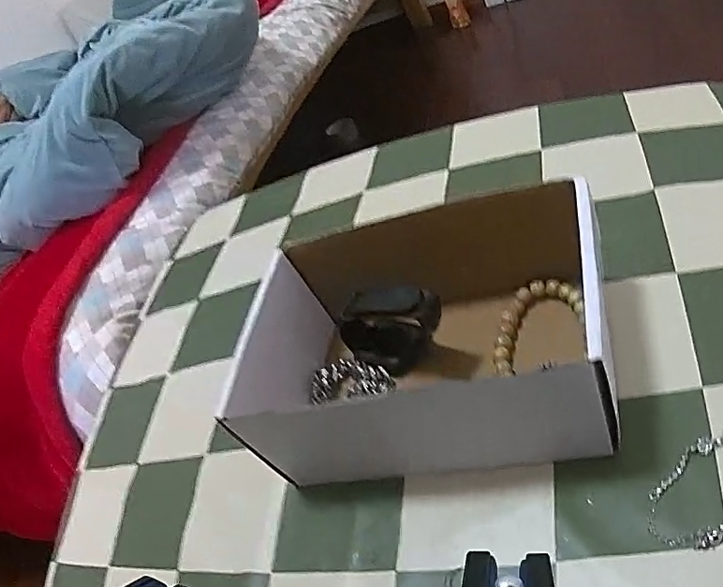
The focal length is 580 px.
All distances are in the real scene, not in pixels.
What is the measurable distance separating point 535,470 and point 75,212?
0.69 metres

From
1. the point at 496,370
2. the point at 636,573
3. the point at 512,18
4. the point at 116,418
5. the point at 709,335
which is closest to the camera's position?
the point at 636,573

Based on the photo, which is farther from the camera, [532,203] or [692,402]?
[532,203]

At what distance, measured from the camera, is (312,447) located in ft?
0.90

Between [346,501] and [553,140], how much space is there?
0.32m

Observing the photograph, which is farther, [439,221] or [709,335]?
[439,221]

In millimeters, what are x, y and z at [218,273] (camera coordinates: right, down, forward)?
(-132, -22, 525)

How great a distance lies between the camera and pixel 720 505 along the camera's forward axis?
196 millimetres

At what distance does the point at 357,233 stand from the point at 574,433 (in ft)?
0.55

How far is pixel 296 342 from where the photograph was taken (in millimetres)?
342

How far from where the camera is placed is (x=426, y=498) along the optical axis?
0.880ft

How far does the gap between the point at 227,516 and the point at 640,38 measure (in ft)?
5.73

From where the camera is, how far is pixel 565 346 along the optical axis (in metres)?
0.29

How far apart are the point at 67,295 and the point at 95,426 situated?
0.19 metres

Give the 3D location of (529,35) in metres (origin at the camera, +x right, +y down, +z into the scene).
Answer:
(0.510, -0.914, 1.796)

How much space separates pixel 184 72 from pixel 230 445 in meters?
0.58

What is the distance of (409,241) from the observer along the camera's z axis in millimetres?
326

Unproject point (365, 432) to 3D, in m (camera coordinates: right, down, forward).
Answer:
(0.001, 0.063, 0.256)

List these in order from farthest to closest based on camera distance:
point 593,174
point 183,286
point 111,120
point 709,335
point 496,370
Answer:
1. point 111,120
2. point 183,286
3. point 593,174
4. point 496,370
5. point 709,335

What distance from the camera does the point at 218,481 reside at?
34.6 cm

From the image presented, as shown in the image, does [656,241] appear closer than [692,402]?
No

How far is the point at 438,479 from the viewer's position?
0.27 metres

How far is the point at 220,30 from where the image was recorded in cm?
76.1
